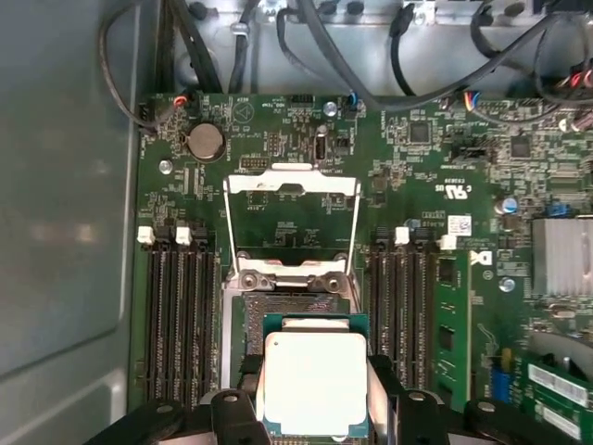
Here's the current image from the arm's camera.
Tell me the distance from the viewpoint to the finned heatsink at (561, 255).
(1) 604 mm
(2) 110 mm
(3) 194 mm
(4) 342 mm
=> 3
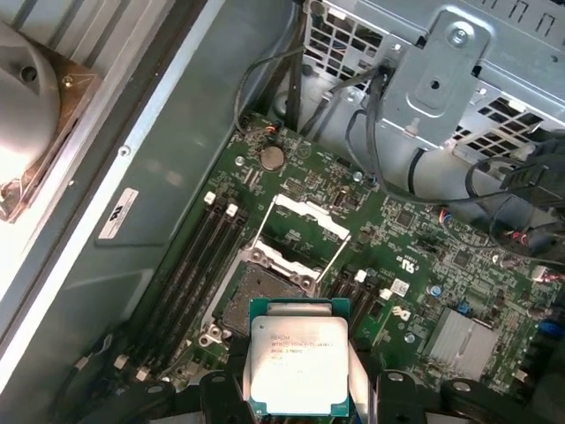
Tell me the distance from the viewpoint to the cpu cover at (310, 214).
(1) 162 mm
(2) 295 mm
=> 2
